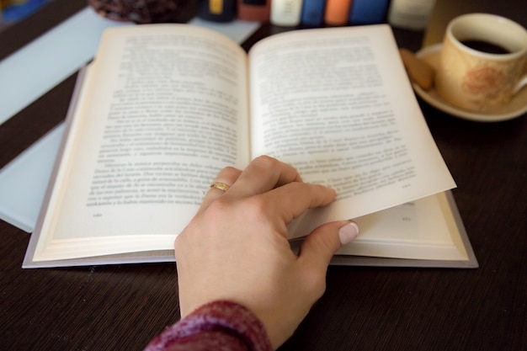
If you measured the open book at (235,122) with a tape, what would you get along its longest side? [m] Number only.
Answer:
0.293
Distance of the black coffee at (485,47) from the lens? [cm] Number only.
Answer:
64.4
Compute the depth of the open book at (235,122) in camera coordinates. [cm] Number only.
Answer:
59.7
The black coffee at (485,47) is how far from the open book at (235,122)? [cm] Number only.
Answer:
23.6
